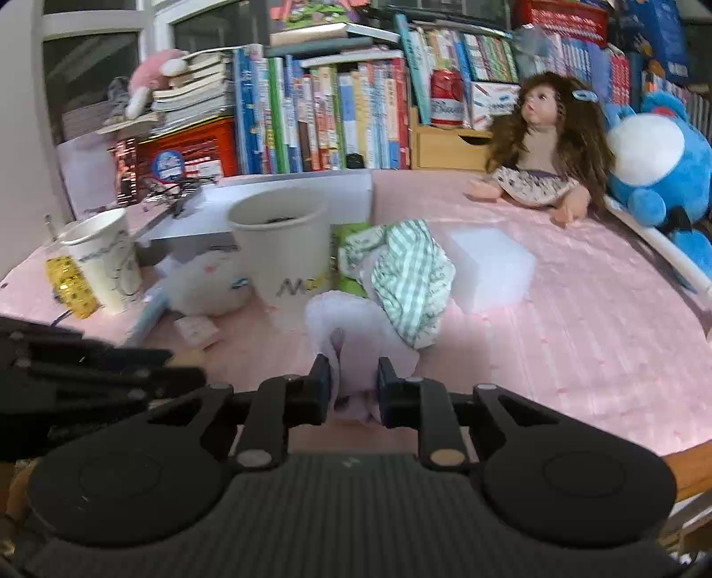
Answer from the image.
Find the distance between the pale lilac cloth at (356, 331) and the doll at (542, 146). About 45.1 centimeters, straight-line.
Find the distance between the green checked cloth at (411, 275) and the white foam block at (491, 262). About 7.2 centimeters, straight-line.
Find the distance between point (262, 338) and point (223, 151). About 55.1 centimeters, straight-line.
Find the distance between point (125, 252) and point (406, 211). About 34.0 centimeters, straight-line.
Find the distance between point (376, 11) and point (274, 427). About 76.0 centimeters, straight-line.
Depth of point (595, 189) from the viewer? Somewhere near 35.3 centimeters.
